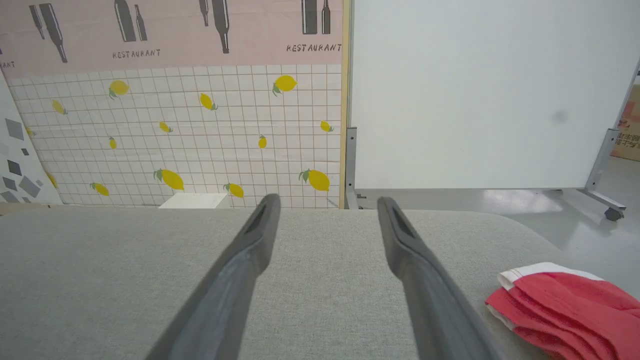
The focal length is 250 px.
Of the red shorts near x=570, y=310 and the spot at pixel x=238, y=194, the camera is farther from the spot at pixel x=238, y=194.
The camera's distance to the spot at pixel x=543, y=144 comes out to 99.5cm.
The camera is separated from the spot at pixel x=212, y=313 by 6.1cm.
